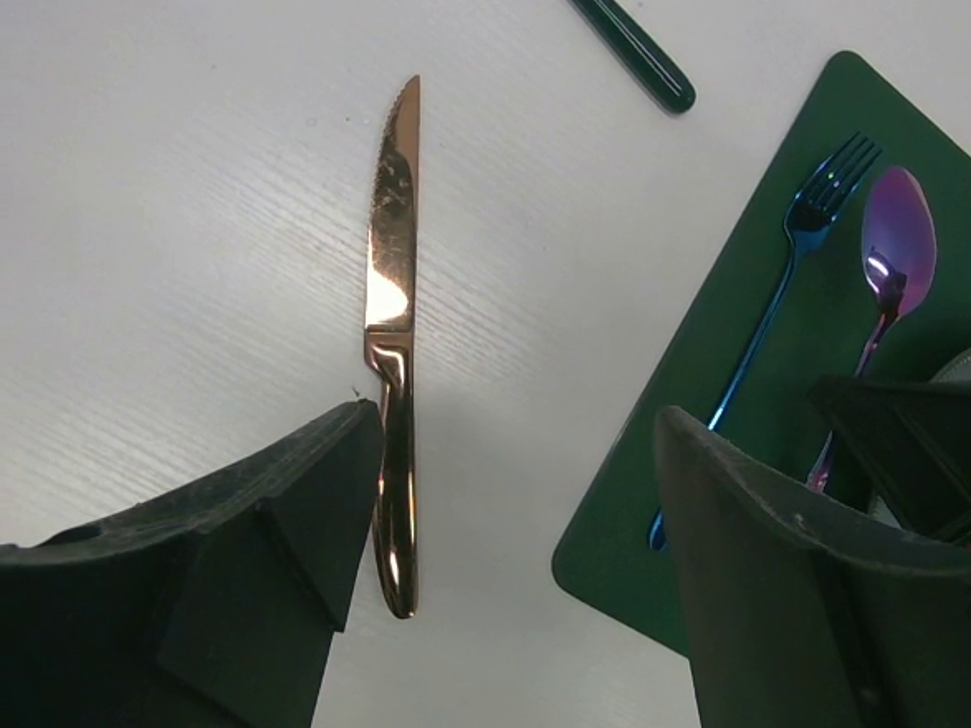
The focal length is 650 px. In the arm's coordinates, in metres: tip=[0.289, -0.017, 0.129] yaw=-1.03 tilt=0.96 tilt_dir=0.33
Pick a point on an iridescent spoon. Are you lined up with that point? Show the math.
Iridescent spoon: at (899, 242)
Going straight down, the gripper lands at: (444, 393)
Error right in the picture ≈ 0.185 m
Error up in the picture ≈ 0.065 m
Picture right, in the arm's axes = (cos(yaw), sin(yaw)) = (cos(-1.03), sin(-1.03)) = (0.515, -0.857)
Picture up, in the arm's axes = (-sin(yaw), cos(yaw)) = (0.857, 0.515)
Move = error right × picture right + error up × picture up = 0.185 × (0.515, -0.857) + 0.065 × (0.857, 0.515) = (0.151, -0.125) m
New position = tip + move = (0.289, -0.017) + (0.151, -0.125) = (0.440, -0.142) m
Length of the move = √(0.151² + (-0.125)²) = 0.196 m
Lined up (within 0.02 m)? 0.196 ≥ 0.02, so no
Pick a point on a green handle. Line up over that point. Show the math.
Green handle: at (640, 55)
Going straight down, the gripper lands at: (444, 393)
Error right in the picture ≈ 0.083 m
Error up in the picture ≈ 0.150 m
Picture right, in the arm's axes = (cos(yaw), sin(yaw)) = (cos(-1.03), sin(-1.03)) = (0.515, -0.857)
Picture up, in the arm's axes = (-sin(yaw), cos(yaw)) = (0.857, 0.515)
Move = error right × picture right + error up × picture up = 0.083 × (0.515, -0.857) + 0.150 × (0.857, 0.515) = (0.171, 0.006) m
New position = tip + move = (0.289, -0.017) + (0.171, 0.006) = (0.460, -0.011) m
Length of the move = √(0.171² + 0.006²) = 0.171 m
Lined up before moving (within 0.02 m)? 0.171 ≥ 0.02, so no
